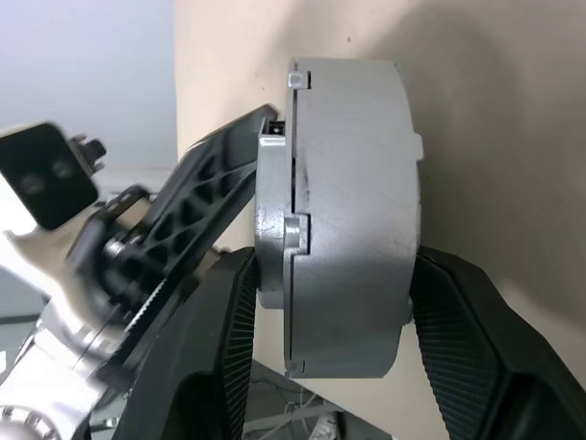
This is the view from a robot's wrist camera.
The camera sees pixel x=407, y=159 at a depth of 0.081 meters.
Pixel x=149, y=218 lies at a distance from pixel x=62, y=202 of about 0.042 meters.
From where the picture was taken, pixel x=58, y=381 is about 0.174 meters away.
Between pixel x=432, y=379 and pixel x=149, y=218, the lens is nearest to pixel x=432, y=379.
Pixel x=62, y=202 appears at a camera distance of 0.147 meters.
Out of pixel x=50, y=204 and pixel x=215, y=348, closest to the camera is pixel x=215, y=348.
